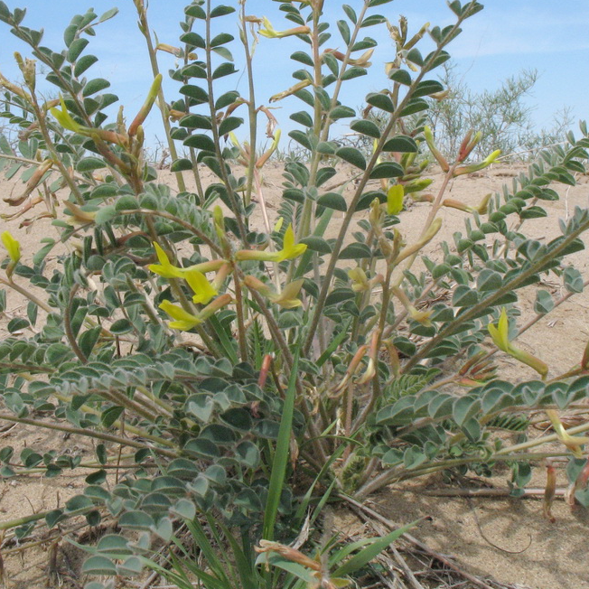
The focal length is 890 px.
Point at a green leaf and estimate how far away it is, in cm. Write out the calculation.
Position in the image: (367, 551)
Opposite edges: (331, 572), (416, 521)
Span in pixels = √((416 - 331)² + (572 - 521)²) = 99 px
Real span ≈ 3.9 cm
Distance = focal length × real span / span in pixels = 890 × 3.9 / 99 = 35.1 cm
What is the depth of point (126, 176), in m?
0.365
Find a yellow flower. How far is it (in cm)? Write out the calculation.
Position in the image: (277, 256)
Opposite edges: (235, 258), (304, 244)
Span in pixels = √((304 - 235)² + (258 - 244)²) = 70 px
Real span ≈ 2.6 cm
Distance = focal length × real span / span in pixels = 890 × 2.6 / 70 = 33.1 cm
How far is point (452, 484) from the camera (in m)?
0.464
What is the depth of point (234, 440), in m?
0.382
